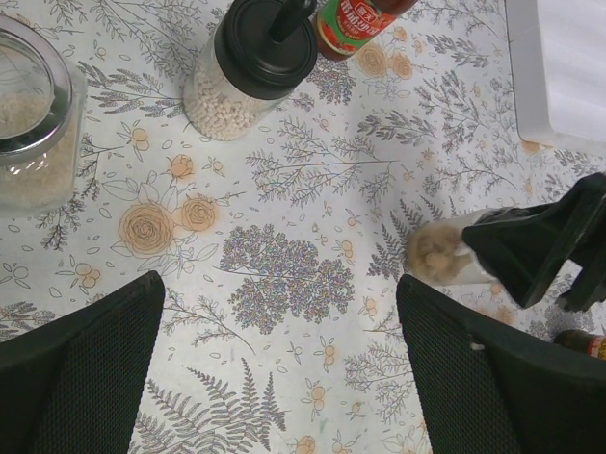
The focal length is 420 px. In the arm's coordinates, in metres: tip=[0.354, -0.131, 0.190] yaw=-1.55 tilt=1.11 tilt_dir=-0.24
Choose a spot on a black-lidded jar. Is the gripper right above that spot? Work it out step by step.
Black-lidded jar: pixel (258, 57)
Going straight down, the gripper lands at: (170, 288)
Error right in the picture ~ 0.021 m
Error up in the picture ~ 0.135 m
Picture right, in the arm's axes = (cos(yaw), sin(yaw)) = (cos(-1.55), sin(-1.55)) = (0.021, -1.000)
Picture up, in the arm's axes = (-sin(yaw), cos(yaw)) = (1.000, 0.021)
Move = error right * picture right + error up * picture up = 0.021 * (0.021, -1.000) + 0.135 * (1.000, 0.021) = (0.135, -0.018) m
Target = tip + move = (0.354, -0.131) + (0.135, -0.018) = (0.489, -0.149) m
Length of the move = sqrt(0.135**2 + (-0.018)**2) = 0.136 m
Lined up (within 0.02 m)? 0.136 >= 0.02, so no
